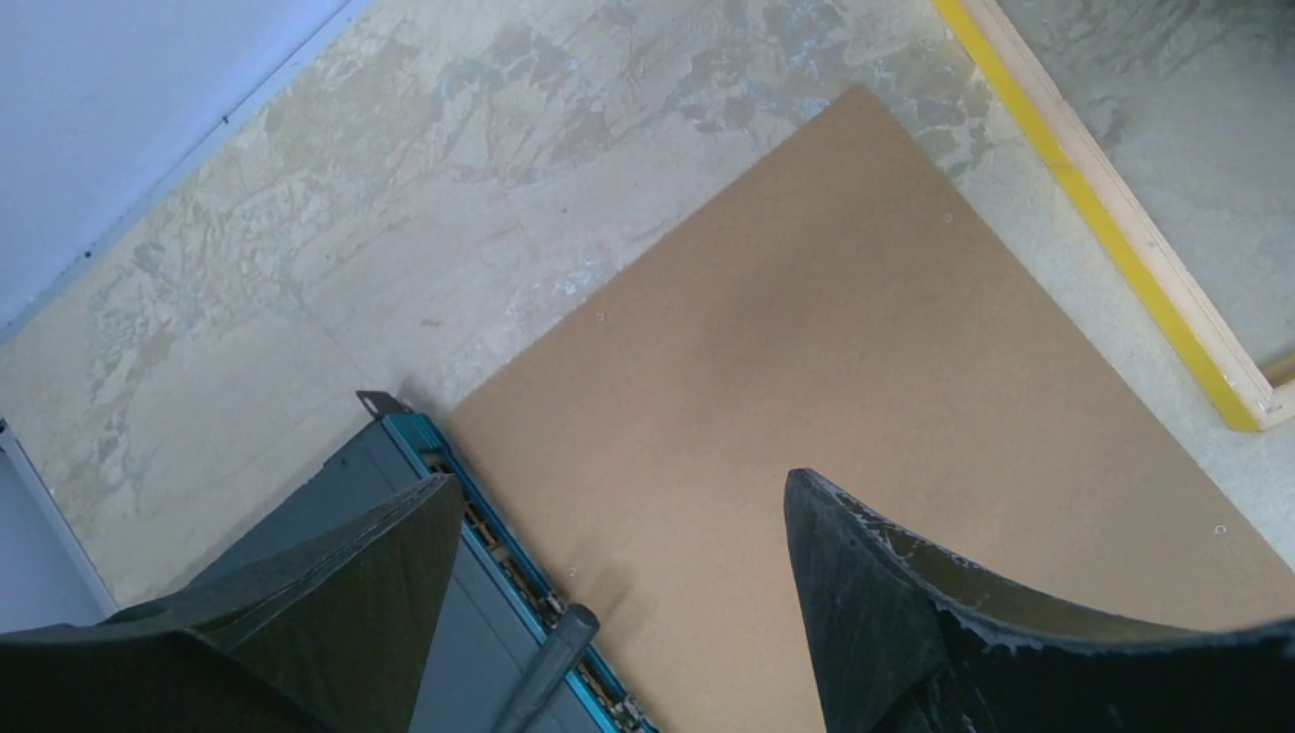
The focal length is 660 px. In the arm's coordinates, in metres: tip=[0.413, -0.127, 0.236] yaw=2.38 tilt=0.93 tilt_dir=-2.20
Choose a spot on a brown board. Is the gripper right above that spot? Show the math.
Brown board: pixel (829, 335)
Going straight down, the gripper lands at: (713, 453)
Gap right in the image ≈ 0.063 m
Gap up in the image ≈ 0.063 m
Image right, in the arm's axes = (cos(yaw), sin(yaw)) = (cos(2.38), sin(2.38)) = (-0.724, 0.690)
Image up, in the arm's axes = (-sin(yaw), cos(yaw)) = (-0.690, -0.724)
Move = gap right · image right + gap up · image up = 0.063 · (-0.724, 0.690) + 0.063 · (-0.690, -0.724) = (-0.089, -0.002) m
Target = tip + move = (0.413, -0.127) + (-0.089, -0.002) = (0.324, -0.129) m
Distance to move = √((-0.089)² + (-0.002)²) = 0.089 m
Lined up (within 0.02 m)? 0.089 ≥ 0.02, so no
